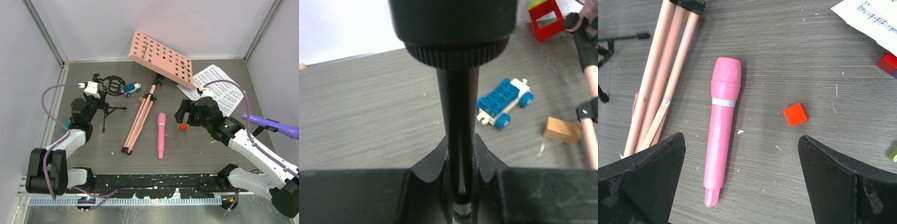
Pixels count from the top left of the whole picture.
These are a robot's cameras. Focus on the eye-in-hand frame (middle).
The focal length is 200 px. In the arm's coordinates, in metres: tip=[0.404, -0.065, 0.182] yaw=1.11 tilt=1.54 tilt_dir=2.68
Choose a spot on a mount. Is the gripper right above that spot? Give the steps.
Mount: pixel (458, 107)
Going straight down, the gripper lands at: (468, 199)
Gap right in the image ~ 0.003 m
Gap up in the image ~ -0.036 m, after correcting for the viewing angle (in raw pixels, the point is above the landing spot)
Image right, in the arm's axes = (cos(yaw), sin(yaw)) = (cos(1.11), sin(1.11)) = (0.445, 0.896)
Image up, in the arm's axes = (-sin(yaw), cos(yaw)) = (-0.896, 0.445)
Move = gap right * image right + gap up * image up = 0.003 * (0.445, 0.896) + (-0.036) * (-0.896, 0.445) = (0.034, -0.013) m
New position = tip + move = (0.404, -0.065) + (0.034, -0.013) = (0.438, -0.078) m
Distance to move = sqrt(0.034**2 + (-0.013)**2) = 0.036 m
Lined up (within 0.02 m)? 0.036 >= 0.02, so no
